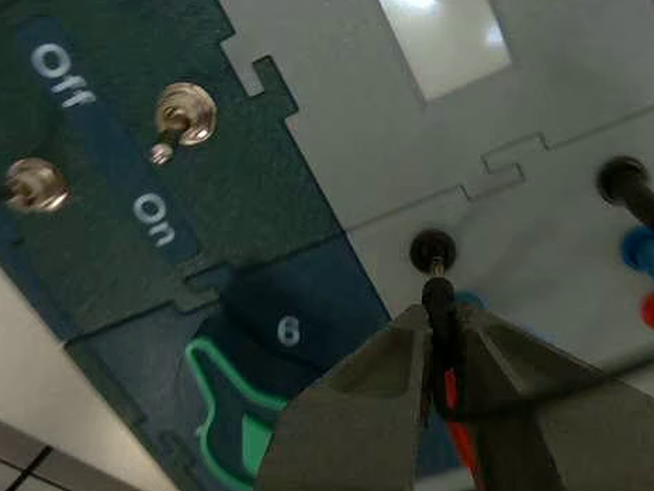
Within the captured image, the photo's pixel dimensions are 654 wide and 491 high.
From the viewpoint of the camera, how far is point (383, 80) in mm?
155

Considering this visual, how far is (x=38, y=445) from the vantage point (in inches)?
20.61

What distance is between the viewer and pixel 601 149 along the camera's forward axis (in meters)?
0.151

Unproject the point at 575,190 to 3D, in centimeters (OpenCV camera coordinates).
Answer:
(6.9, -1.5, 15.8)

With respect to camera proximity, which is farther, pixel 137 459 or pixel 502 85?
pixel 137 459

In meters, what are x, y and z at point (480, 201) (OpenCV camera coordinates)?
(0.044, -0.012, 0.165)

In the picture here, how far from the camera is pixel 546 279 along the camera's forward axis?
0.562 ft

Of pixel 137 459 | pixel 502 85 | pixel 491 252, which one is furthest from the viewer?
pixel 137 459

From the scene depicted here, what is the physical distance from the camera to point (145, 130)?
17.3 centimetres

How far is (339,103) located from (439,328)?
0.066 metres

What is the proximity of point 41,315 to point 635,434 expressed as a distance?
0.191 metres

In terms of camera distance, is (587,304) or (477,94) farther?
(587,304)

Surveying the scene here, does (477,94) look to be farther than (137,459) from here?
No

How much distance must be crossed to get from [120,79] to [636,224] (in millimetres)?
148

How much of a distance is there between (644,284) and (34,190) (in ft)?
0.593

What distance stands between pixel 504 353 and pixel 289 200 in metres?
0.090

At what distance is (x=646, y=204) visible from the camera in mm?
132

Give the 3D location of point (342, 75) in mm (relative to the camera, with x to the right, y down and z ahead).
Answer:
(5, -45, 156)

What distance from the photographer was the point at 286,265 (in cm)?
18.5

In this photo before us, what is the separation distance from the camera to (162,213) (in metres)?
0.184

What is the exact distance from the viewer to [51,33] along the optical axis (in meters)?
0.165

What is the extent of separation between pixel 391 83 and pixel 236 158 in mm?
49

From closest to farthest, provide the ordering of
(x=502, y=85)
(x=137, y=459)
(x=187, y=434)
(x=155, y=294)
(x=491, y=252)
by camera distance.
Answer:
1. (x=502, y=85)
2. (x=491, y=252)
3. (x=155, y=294)
4. (x=187, y=434)
5. (x=137, y=459)
